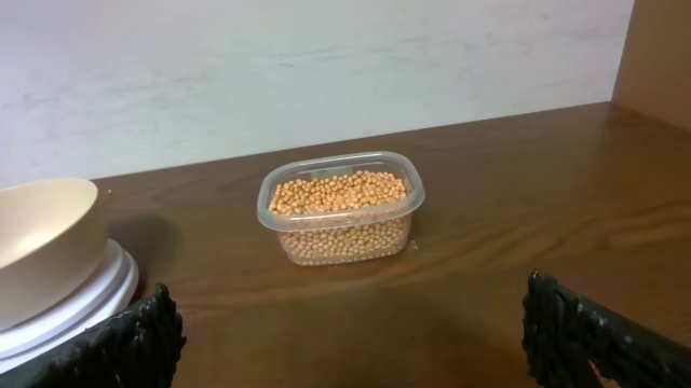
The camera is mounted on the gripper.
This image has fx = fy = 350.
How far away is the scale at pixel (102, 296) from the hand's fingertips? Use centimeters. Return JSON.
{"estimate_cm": 30.8}

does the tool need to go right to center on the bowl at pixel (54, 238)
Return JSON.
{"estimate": false}

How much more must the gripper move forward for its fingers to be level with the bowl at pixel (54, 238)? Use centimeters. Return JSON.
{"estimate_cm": 15.3}

